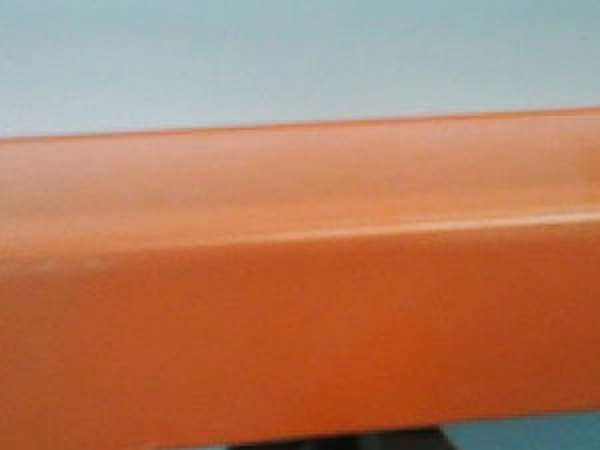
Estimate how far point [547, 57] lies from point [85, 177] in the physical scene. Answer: Looks like 56 mm.
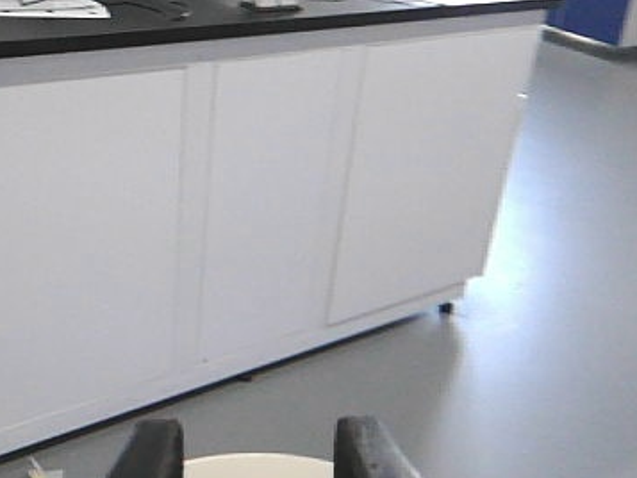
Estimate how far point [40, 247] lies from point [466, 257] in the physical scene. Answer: Looks like 1101 mm.
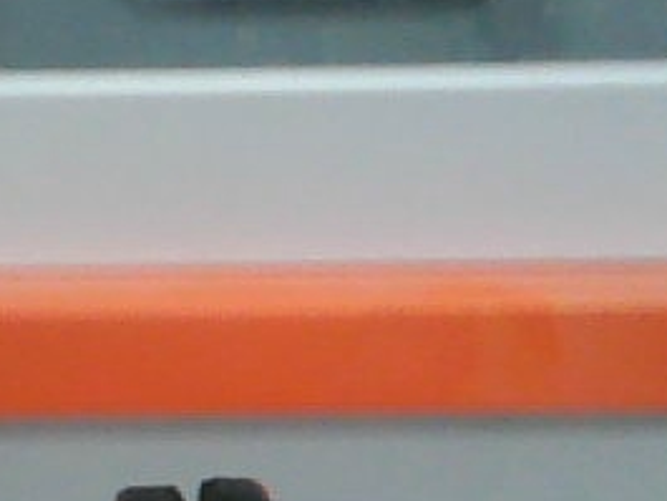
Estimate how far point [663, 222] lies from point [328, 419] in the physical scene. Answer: Looks like 76 mm.
